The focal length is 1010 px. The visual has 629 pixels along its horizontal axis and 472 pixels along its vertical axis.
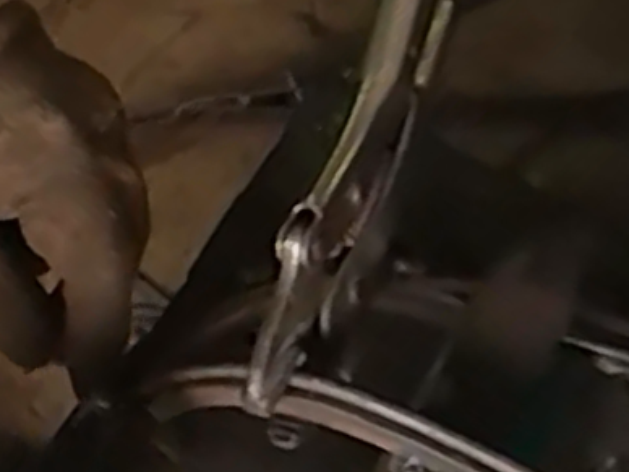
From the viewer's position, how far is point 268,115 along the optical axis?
140.8cm

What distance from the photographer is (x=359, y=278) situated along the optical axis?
1.049ft

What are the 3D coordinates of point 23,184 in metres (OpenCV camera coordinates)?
(-0.088, -0.016, 0.298)

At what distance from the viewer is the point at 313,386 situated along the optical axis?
0.295 meters

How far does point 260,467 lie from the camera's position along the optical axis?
381 mm

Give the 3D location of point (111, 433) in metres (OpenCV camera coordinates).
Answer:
(-0.074, 0.073, 0.361)

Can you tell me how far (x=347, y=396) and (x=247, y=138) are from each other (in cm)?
116.2

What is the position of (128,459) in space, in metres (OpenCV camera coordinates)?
(-0.067, 0.082, 0.361)

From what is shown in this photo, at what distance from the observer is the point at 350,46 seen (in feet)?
4.855

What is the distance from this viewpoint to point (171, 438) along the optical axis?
0.368 m

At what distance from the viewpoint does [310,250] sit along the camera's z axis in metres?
0.297

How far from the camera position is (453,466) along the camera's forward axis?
11.23 inches

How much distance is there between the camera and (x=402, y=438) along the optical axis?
288 millimetres
